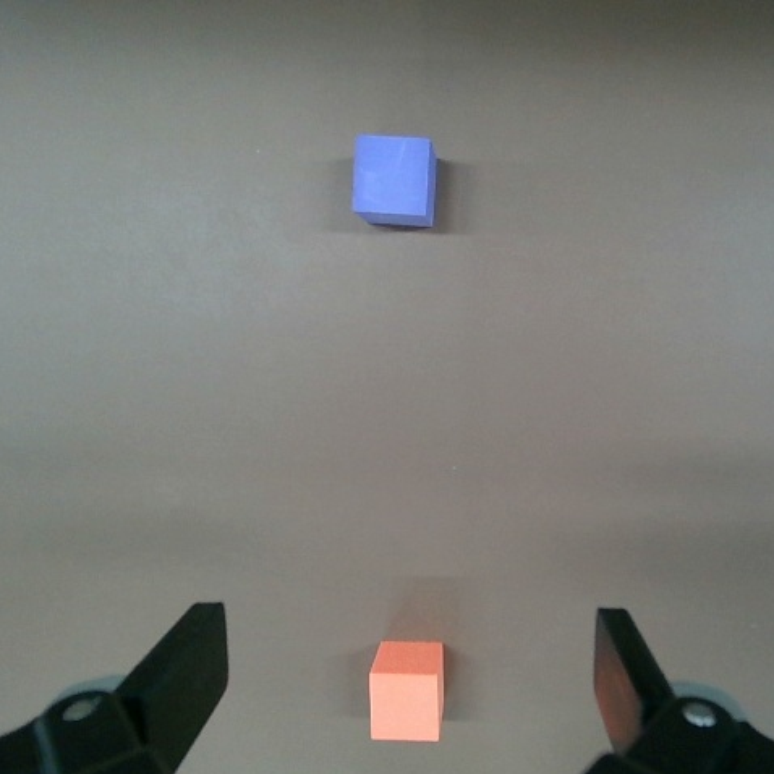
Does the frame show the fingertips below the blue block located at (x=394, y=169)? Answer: yes
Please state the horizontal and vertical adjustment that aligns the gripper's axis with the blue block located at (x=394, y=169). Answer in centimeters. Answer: 3.5 cm left, then 19.5 cm up
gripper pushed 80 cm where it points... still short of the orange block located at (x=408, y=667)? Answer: no
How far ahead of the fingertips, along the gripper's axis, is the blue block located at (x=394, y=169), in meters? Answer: 0.352 m
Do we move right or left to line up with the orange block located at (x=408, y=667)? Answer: left
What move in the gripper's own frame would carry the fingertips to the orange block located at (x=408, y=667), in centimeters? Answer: 2.9 cm left, then 23.4 cm down, then 37.4 cm forward
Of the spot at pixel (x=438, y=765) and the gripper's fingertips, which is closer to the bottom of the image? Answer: the spot at pixel (x=438, y=765)
